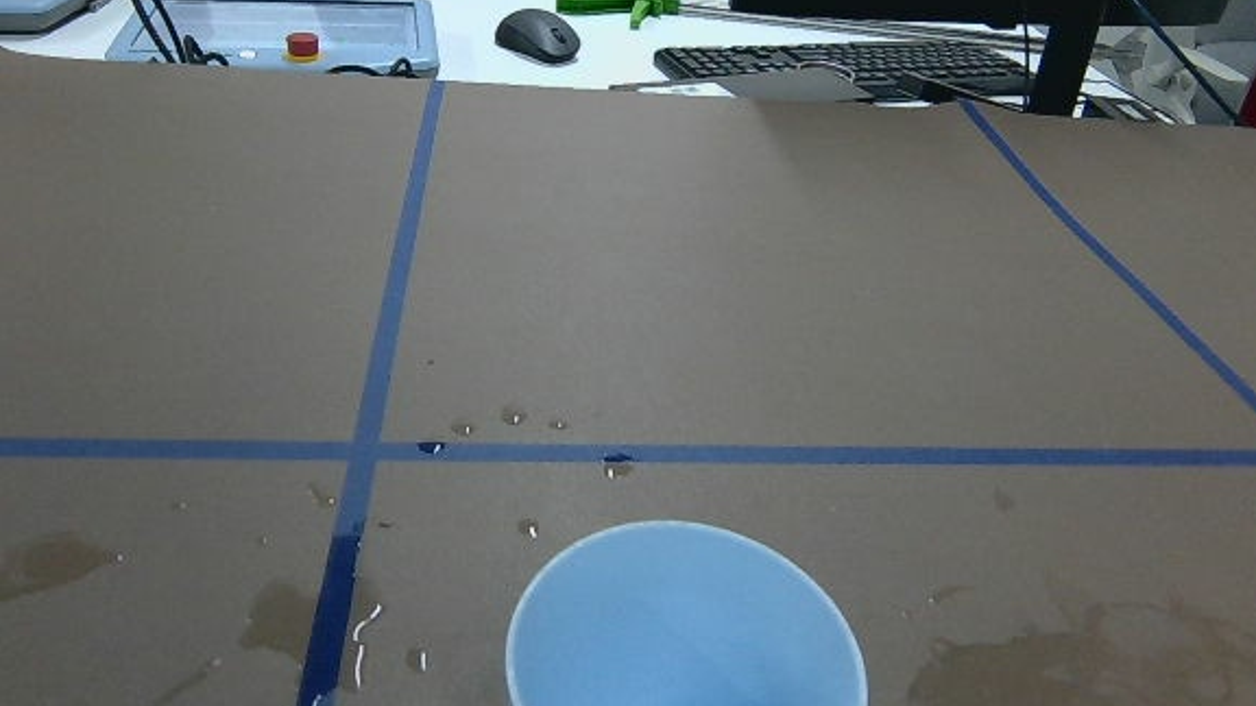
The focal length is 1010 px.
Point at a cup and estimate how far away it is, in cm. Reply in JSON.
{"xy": [672, 650], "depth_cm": 25.4}
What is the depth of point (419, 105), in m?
0.679
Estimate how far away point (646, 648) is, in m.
0.253
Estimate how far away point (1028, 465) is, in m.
0.410
